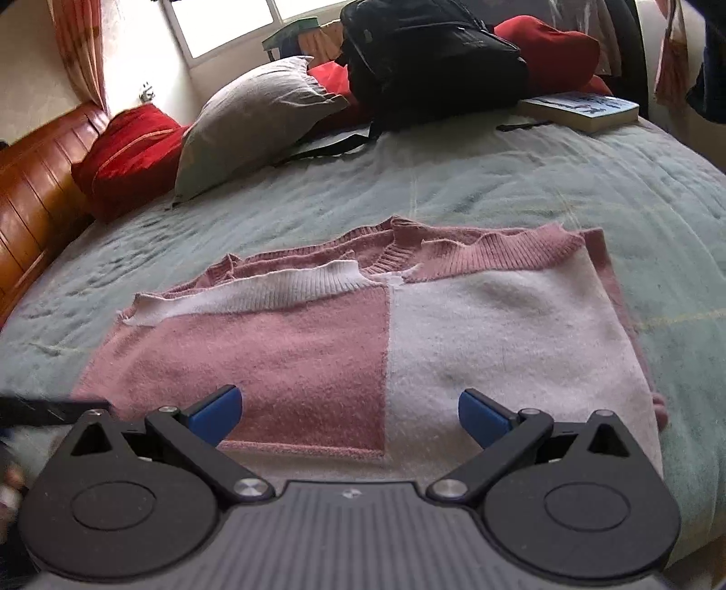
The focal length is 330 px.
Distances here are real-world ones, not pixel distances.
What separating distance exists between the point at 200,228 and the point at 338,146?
0.928 ft

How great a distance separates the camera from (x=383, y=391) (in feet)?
0.564

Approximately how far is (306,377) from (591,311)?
0.178 meters

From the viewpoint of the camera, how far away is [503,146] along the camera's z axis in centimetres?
41.7

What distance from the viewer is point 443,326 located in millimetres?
192

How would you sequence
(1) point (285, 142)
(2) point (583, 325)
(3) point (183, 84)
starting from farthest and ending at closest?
(3) point (183, 84) → (1) point (285, 142) → (2) point (583, 325)

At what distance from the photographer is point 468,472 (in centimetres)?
6.3

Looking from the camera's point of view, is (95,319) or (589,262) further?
(95,319)

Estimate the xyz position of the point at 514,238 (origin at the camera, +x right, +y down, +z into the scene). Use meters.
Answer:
(0.123, -0.054, 0.228)

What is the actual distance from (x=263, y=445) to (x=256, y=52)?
2.729m

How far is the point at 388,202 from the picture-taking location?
0.367m

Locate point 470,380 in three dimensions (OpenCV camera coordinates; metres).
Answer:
(0.062, 0.036, 0.163)

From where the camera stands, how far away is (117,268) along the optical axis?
1.713 feet

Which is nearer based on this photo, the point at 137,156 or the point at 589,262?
the point at 589,262

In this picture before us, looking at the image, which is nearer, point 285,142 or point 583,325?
point 583,325

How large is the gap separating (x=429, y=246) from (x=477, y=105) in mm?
511

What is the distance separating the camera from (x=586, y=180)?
0.998ft

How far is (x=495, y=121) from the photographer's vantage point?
0.509 m

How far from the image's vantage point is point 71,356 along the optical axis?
345 mm

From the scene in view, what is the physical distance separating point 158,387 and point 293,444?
4.95 inches

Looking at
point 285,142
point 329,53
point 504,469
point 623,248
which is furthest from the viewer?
point 329,53

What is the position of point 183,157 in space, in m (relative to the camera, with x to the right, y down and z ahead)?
(-0.419, -0.383, 0.706)

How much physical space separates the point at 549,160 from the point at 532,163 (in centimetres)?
2.9
